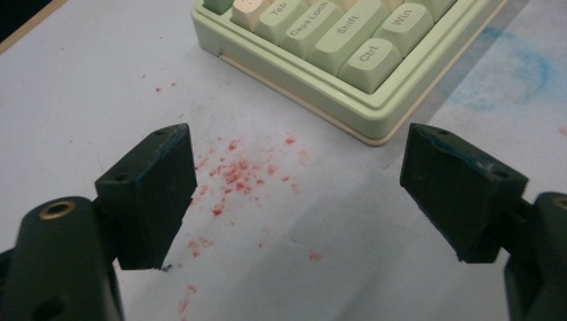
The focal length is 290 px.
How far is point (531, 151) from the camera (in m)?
0.113
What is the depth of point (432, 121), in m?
0.130
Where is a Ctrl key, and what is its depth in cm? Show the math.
Position in the image: (375, 60)
Edge pixels: (353, 84), (389, 43)
Size in the image = sqrt((389 - 353)^2 + (84 - 43)^2) = 55 px
True size ≈ 2.2 cm
Distance = focal length * true size / size in the image = 290 * 2.2 / 55 = 11.6 cm
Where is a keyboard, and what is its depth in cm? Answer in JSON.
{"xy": [355, 56], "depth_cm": 12.3}
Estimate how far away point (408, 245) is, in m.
0.111
